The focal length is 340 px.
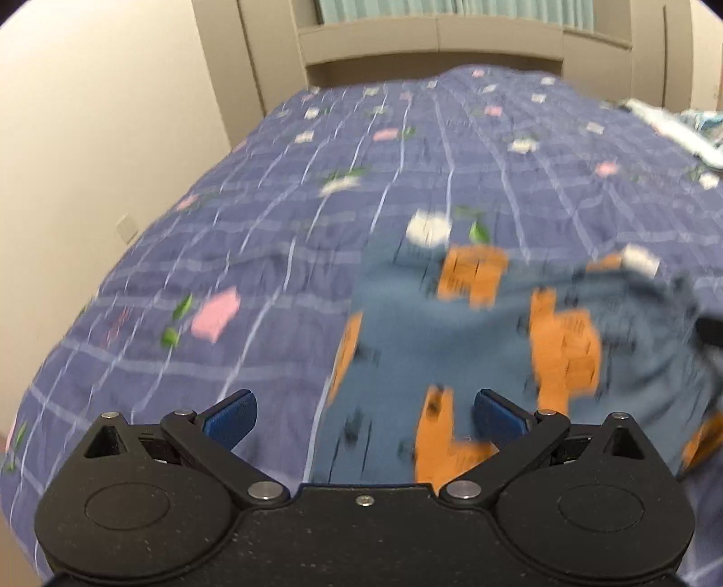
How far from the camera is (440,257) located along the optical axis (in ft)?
0.820

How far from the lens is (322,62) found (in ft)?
5.011

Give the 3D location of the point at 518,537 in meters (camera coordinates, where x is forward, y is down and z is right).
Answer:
(0.044, 0.039, 0.026)

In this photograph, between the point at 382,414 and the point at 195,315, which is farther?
the point at 195,315

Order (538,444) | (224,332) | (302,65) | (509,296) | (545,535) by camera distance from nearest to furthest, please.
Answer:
(545,535) < (538,444) < (509,296) < (224,332) < (302,65)

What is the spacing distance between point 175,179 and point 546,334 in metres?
1.730

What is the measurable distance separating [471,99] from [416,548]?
3.160 feet

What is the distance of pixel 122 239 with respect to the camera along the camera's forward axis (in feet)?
3.626

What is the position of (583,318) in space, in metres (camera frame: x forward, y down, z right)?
(0.173, 0.004, 0.131)

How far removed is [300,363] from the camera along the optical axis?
0.214 m

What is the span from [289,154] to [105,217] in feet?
3.274

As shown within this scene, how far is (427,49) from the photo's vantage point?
135.2cm

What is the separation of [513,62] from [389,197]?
1806 millimetres

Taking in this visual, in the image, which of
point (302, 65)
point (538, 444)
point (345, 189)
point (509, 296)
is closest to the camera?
point (538, 444)

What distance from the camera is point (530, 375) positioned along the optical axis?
0.165 meters

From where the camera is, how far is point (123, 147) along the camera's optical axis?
3.365 feet

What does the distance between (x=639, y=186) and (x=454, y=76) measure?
97.5 centimetres

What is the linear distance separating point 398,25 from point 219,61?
1.022 meters

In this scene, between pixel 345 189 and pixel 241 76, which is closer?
pixel 345 189

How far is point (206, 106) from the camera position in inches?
60.26

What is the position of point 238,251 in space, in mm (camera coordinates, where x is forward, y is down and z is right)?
(327, -61, -131)

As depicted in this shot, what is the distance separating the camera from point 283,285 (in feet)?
0.911
